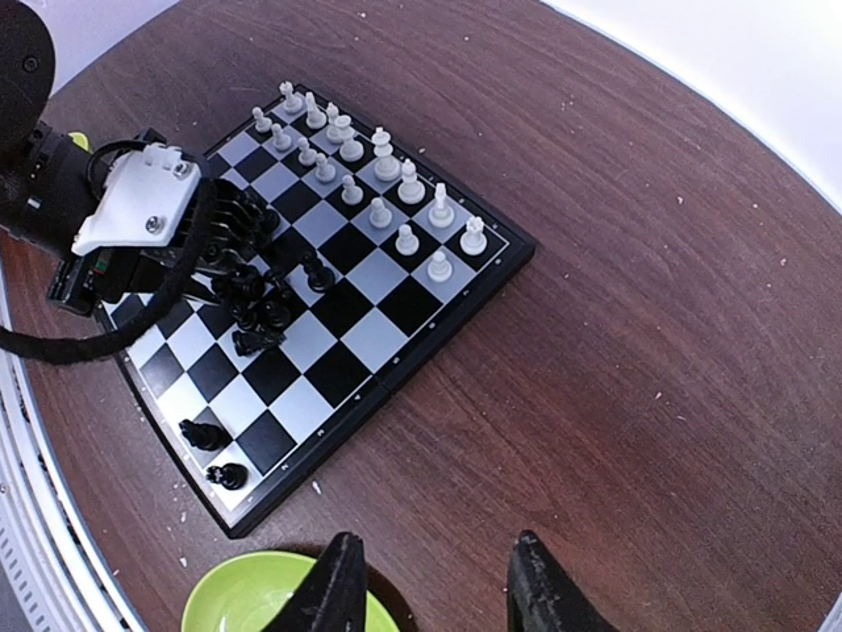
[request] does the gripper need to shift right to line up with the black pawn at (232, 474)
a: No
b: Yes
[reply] a
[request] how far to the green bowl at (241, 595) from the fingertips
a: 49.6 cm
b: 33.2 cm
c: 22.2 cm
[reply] c
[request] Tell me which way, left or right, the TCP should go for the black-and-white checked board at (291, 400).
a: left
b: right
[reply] a
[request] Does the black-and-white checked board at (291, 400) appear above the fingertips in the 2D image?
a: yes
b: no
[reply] a
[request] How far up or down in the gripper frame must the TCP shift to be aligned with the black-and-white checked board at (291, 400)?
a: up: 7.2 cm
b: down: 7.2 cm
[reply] b
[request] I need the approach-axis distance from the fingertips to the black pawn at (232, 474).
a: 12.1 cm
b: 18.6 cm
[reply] a
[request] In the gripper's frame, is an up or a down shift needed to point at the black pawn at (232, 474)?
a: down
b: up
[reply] a
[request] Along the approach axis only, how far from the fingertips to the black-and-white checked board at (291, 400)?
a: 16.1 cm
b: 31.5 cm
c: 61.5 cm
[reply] a
